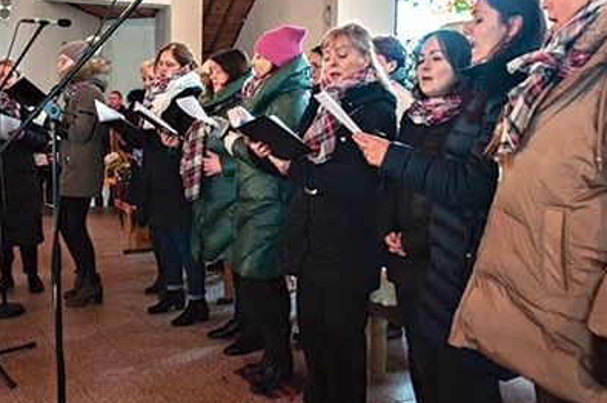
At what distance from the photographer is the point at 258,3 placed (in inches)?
379

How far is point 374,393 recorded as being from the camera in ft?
9.29

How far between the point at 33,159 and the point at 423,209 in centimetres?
269

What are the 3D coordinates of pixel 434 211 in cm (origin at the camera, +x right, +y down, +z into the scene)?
(31, 2, 179)

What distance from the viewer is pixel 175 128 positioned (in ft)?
11.3

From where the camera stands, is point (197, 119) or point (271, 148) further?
point (197, 119)

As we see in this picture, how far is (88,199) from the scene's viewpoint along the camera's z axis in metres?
3.75

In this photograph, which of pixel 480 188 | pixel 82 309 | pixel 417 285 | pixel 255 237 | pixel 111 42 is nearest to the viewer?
pixel 480 188

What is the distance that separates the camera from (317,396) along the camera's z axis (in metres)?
2.44

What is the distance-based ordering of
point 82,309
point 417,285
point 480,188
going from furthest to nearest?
point 82,309, point 417,285, point 480,188

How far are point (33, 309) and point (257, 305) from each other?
1652 mm

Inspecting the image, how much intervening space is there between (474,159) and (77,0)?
7.01m

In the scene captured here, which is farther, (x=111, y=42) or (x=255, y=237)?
(x=111, y=42)

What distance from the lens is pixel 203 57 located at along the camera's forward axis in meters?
9.75

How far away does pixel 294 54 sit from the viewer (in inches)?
101

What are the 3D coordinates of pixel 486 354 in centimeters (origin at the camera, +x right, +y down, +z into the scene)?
(36, 30, 149)

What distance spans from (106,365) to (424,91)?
1882mm

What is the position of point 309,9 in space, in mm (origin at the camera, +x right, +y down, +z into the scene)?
(69, -2204, 8401)

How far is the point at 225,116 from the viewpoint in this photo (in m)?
3.14

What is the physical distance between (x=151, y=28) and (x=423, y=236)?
30.7 ft

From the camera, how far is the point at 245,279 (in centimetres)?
270

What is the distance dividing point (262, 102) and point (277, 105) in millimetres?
64

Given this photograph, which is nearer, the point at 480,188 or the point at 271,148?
the point at 480,188
